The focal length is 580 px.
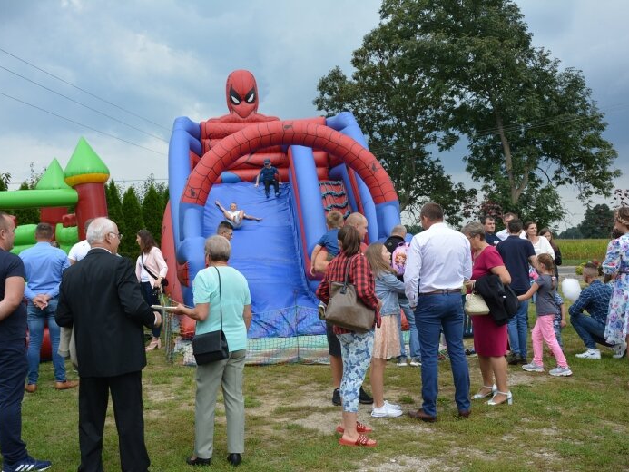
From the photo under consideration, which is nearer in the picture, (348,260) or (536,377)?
(348,260)

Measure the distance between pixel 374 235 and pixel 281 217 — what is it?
2033 mm

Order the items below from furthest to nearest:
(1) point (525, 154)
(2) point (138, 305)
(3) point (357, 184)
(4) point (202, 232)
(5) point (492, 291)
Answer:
(1) point (525, 154) > (3) point (357, 184) > (4) point (202, 232) > (5) point (492, 291) > (2) point (138, 305)

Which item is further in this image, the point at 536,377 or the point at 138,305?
the point at 536,377

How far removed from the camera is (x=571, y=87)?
24657 mm

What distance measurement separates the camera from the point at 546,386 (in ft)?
18.0

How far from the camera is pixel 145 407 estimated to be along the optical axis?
16.6ft

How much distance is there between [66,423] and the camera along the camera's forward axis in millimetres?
4707

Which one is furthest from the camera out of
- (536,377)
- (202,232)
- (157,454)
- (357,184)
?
(357,184)

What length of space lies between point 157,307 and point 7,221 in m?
1.23

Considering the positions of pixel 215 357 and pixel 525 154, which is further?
pixel 525 154

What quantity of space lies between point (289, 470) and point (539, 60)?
25084mm

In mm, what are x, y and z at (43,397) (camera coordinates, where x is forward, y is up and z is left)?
(5585, -1554, 2618)

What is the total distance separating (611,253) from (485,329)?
153 cm

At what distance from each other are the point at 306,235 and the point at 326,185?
8.60ft

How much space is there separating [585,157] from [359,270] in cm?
2437

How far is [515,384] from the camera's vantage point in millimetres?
5589

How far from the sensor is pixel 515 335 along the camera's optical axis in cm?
654

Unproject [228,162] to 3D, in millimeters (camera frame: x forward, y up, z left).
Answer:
(8809, 1120, 1306)

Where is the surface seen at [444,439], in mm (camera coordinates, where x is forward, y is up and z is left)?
(4085, -1422, -905)

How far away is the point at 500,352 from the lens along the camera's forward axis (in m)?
4.82

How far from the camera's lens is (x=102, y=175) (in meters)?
9.21

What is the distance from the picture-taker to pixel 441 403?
4.97 metres
